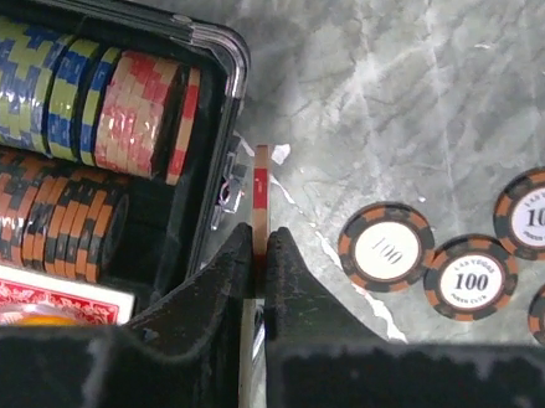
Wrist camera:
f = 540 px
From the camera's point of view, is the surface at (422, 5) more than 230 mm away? no
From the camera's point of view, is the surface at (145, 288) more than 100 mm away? yes
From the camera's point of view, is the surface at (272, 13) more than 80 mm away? yes
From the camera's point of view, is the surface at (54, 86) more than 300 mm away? no
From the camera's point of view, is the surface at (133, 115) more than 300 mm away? no
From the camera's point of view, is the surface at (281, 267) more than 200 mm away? no
